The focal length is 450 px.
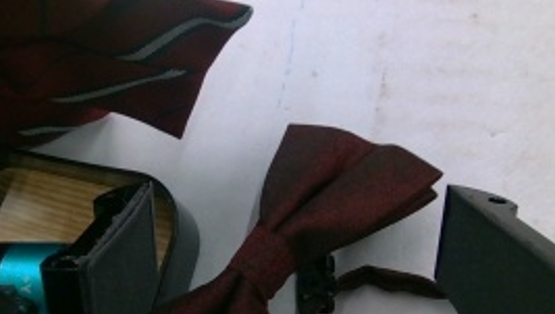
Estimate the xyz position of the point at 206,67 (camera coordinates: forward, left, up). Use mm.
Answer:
(138, 22, 27)

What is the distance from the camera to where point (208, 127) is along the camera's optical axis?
0.184 metres

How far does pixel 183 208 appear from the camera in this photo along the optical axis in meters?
0.156

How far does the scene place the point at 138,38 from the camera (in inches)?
4.73

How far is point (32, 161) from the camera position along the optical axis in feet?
0.533

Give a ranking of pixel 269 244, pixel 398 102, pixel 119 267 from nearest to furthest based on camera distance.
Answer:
1. pixel 119 267
2. pixel 269 244
3. pixel 398 102

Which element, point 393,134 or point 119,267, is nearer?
point 119,267

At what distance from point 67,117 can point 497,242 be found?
155 millimetres

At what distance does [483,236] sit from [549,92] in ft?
0.361

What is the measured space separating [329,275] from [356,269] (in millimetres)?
11

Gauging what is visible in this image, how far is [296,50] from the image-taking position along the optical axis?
0.191 m

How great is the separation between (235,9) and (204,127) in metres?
0.073

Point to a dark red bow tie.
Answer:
[271, 285]

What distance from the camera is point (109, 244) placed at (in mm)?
76

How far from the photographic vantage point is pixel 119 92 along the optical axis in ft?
0.459

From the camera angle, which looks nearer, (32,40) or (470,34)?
(32,40)

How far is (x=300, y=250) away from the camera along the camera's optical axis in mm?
131

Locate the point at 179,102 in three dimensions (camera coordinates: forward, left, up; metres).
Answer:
(0.149, 0.032, 0.018)
